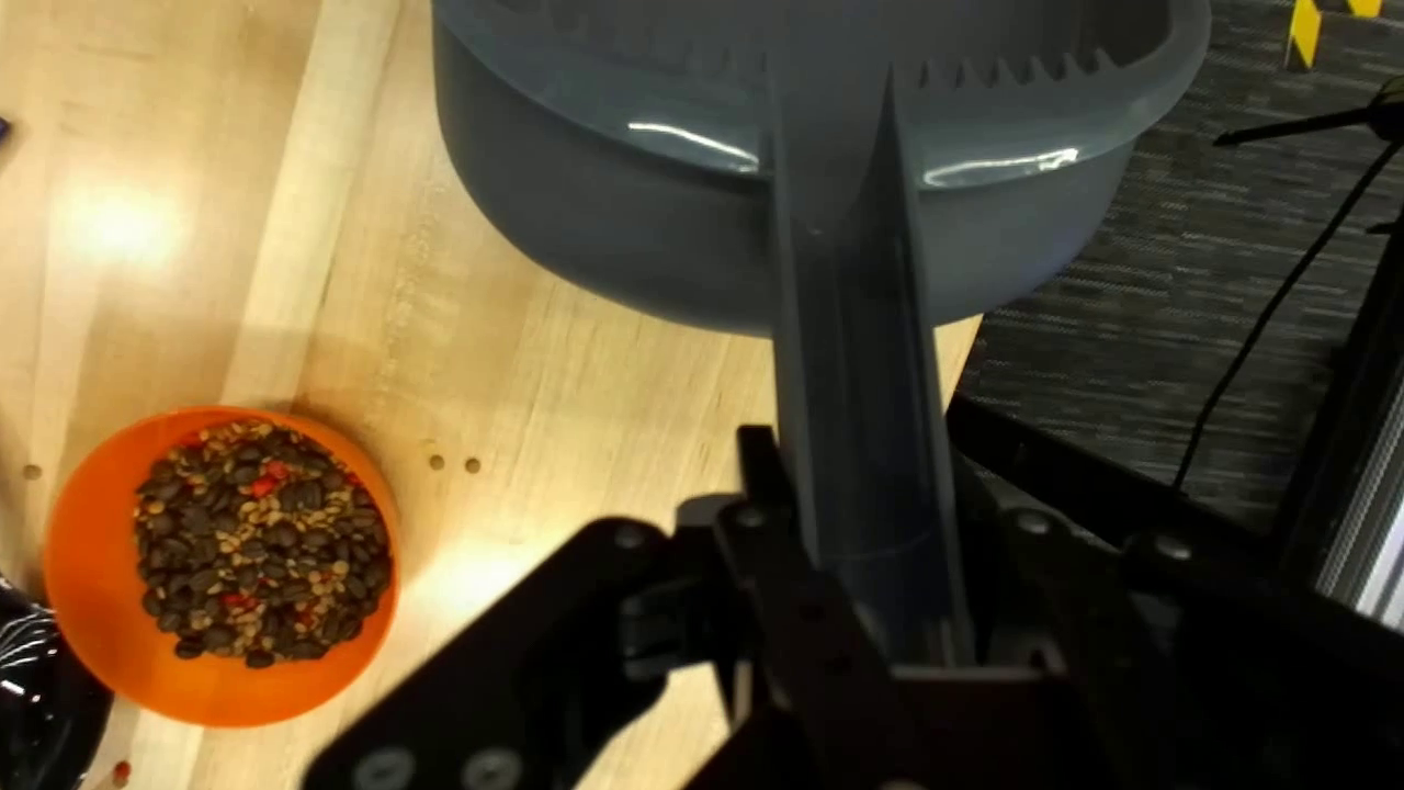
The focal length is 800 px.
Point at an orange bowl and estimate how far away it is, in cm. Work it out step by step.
Position in the image: (94, 580)
Edges: (193, 723), (250, 410)
Size in the image = √((250 - 193)² + (723 - 410)²) = 318 px
Physical size ≈ 11.8 cm
Depth = focal length × physical size / size in the image = 800 × 11.8 / 318 = 29.7 cm
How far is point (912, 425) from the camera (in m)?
0.144
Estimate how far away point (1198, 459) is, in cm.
151.7
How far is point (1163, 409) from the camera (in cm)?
149.9
